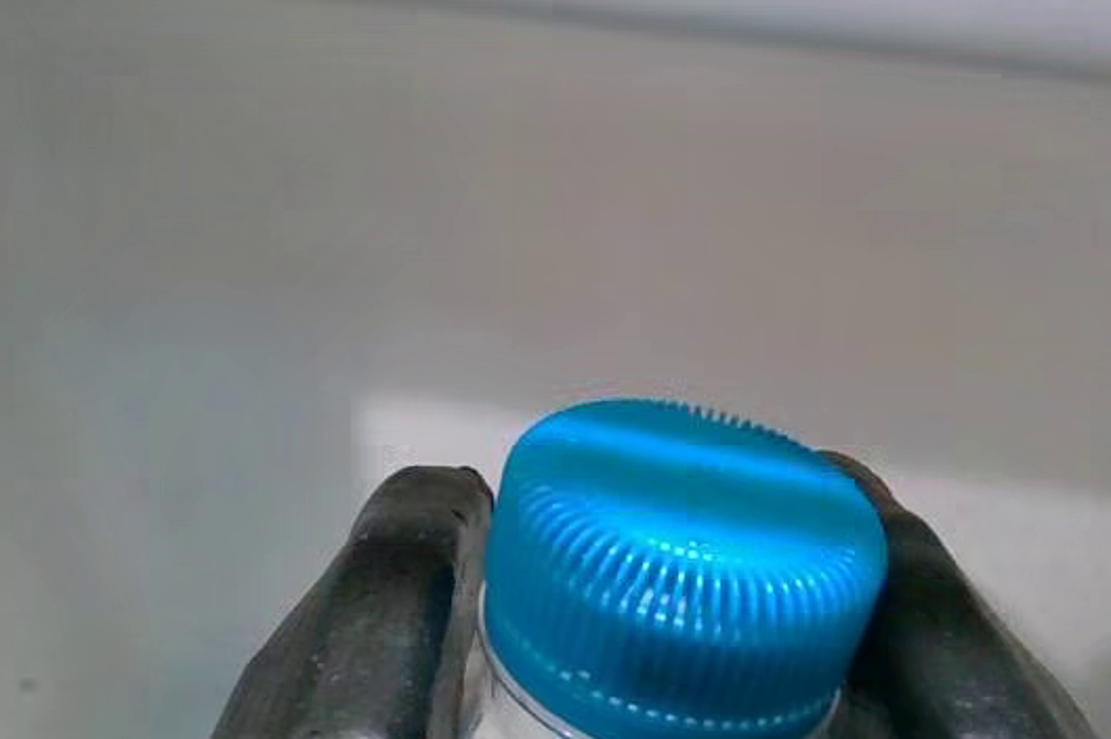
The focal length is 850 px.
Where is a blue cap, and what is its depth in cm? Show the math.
Location: (685, 561)
Edges: (490, 537), (863, 630)
Size in pixels = √((863 - 490)² + (630 - 537)²) = 384 px
True size ≈ 2.9 cm
Distance from the camera = focal length · true size / size in pixels = 850 · 2.9 / 384 = 6.4 cm
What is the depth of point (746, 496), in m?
0.065
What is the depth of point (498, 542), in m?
0.067
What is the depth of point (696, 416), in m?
0.077
